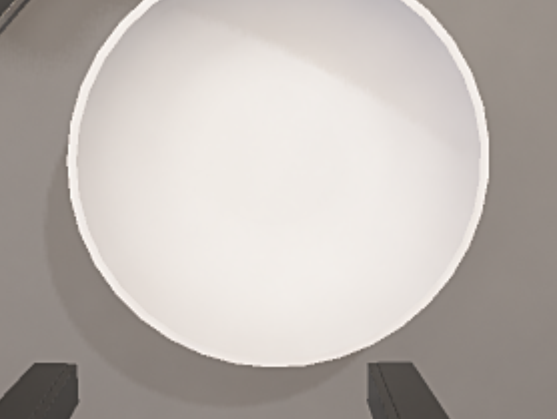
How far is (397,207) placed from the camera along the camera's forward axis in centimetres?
23.3

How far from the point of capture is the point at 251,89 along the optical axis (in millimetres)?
226

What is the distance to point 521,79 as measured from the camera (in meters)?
0.24

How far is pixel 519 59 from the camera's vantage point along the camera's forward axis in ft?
0.77

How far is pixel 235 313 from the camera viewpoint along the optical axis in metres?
0.23

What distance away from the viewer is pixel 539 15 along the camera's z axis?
23.1 centimetres

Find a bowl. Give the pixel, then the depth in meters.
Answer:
[277,159], 0.234 meters

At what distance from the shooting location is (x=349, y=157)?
0.24 m

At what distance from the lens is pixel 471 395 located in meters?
0.27
